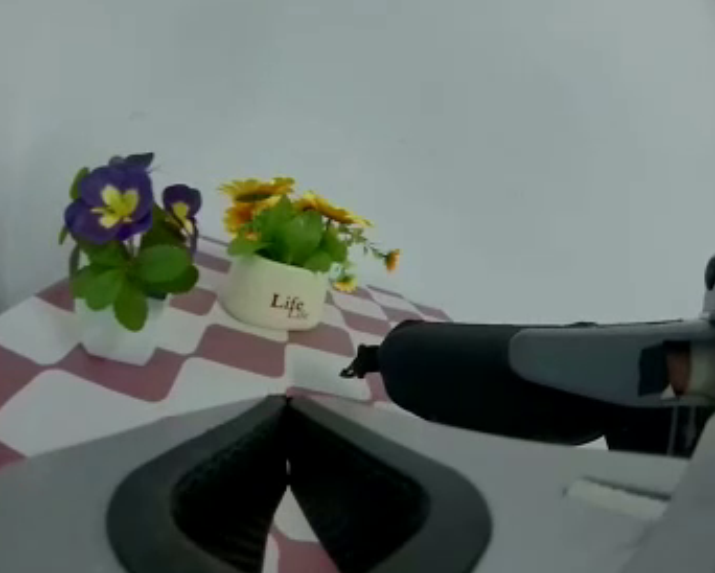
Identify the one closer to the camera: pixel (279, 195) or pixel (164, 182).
pixel (279, 195)
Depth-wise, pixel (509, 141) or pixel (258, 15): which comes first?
pixel (258, 15)
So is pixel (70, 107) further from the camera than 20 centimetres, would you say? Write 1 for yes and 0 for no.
1
